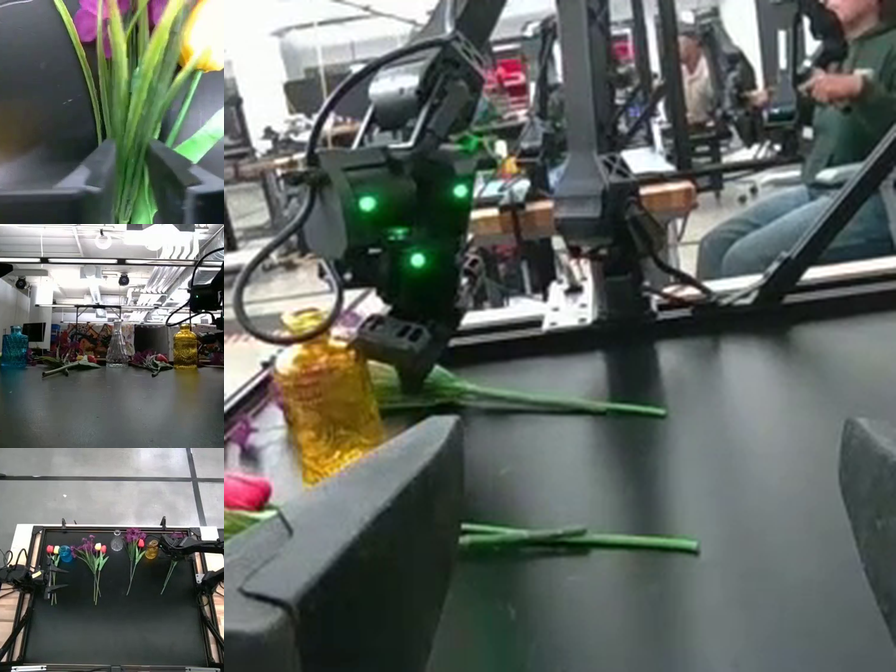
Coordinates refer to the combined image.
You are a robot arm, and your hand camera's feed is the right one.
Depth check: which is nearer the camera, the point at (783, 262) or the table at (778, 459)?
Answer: The table at (778, 459).
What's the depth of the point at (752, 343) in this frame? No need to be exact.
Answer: 70 centimetres.
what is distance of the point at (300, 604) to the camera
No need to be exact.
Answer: 6 centimetres.
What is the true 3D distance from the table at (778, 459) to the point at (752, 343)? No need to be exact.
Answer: 22 centimetres.
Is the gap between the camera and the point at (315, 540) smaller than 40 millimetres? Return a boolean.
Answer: False
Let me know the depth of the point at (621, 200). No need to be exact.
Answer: 72 centimetres.
